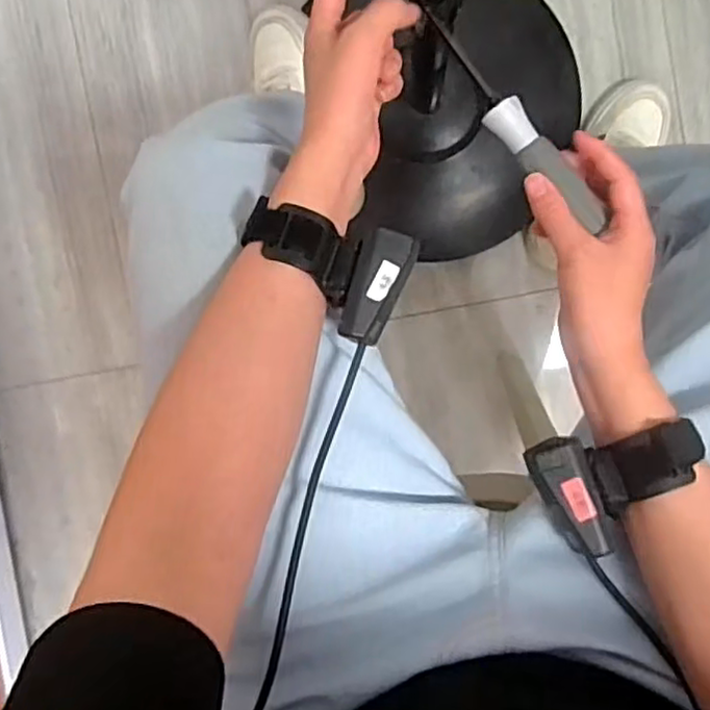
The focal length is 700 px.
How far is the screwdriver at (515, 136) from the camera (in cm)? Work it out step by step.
Edge pixels: (424, 16), (606, 224)
Real span across the view: about 17.9 cm
Span in pixels = sqrt((606 - 424)^2 + (224 - 16)^2) = 276 px
Distance from the camera = focal length * real span / span in pixels = 700 * 17.9 / 276 = 45.4 cm
